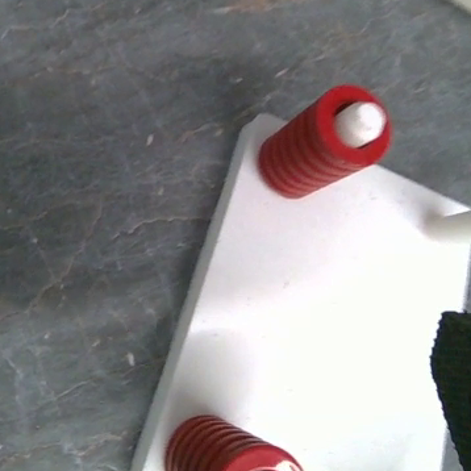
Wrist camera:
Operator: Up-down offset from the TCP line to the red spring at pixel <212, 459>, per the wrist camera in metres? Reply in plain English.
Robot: Go 0.066 m down.
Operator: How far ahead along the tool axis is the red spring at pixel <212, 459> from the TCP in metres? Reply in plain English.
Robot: Something like 0.029 m.
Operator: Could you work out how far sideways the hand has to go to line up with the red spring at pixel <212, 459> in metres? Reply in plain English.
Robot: 0.005 m right, approximately.
